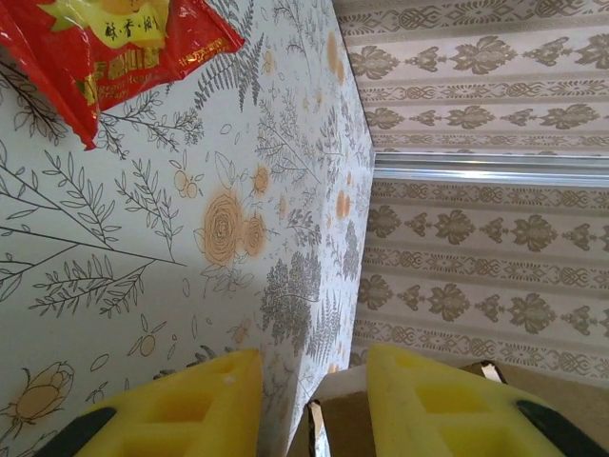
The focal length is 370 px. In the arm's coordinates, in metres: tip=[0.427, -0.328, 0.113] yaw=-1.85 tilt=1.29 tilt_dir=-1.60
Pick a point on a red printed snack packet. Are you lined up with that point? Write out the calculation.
Red printed snack packet: pixel (91, 52)
Where the gripper would land if lowered vertically: (46, 321)
Error right in the image ≈ 0.008 m
Error up in the image ≈ 0.081 m
Image right, in the arm's axes = (cos(yaw), sin(yaw)) = (cos(-1.85), sin(-1.85)) = (-0.276, -0.961)
Image up, in the arm's axes = (-sin(yaw), cos(yaw)) = (0.961, -0.276)
Move = error right * image right + error up * image up = 0.008 * (-0.276, -0.961) + 0.081 * (0.961, -0.276) = (0.076, -0.030) m
New position = tip + move = (0.427, -0.328) + (0.076, -0.030) = (0.503, -0.358) m
Length of the move = sqrt(0.076^2 + (-0.030)^2) = 0.082 m
Lined up (within 0.02 m)? 0.082 >= 0.02, so no
